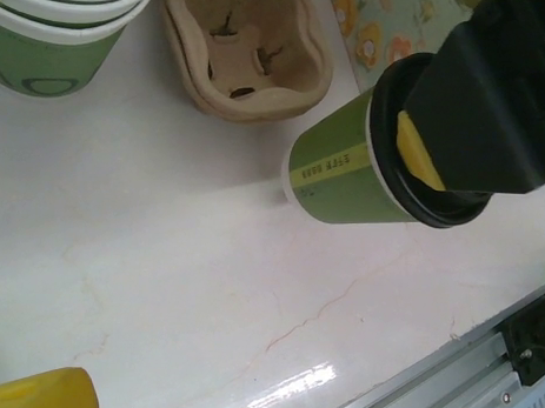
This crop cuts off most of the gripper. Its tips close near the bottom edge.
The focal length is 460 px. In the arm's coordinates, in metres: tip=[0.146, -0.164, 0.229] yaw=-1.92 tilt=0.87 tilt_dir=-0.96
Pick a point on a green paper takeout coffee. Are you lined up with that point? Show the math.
Green paper takeout coffee: at (336, 166)
Spot straight below the gripper: (117, 349)
Offset right in the image: about 0.080 m
Offset up in the image: about 0.095 m
Image right, in the arm's axes = (cos(yaw), sin(yaw)) = (cos(-1.92), sin(-1.92)) = (-0.342, -0.940)
Image up, in the arm's axes = (-sin(yaw), cos(yaw)) = (0.940, -0.342)
Move = offset right * image right + offset up * image up = 0.080 * (-0.342, -0.940) + 0.095 * (0.940, -0.342) = (0.062, -0.108) m
New position = tip + move = (0.146, -0.164) + (0.062, -0.108) = (0.208, -0.272) m
Length of the move = sqrt(0.062^2 + (-0.108)^2) = 0.125 m
Lined up (within 0.02 m)? 0.125 >= 0.02, so no
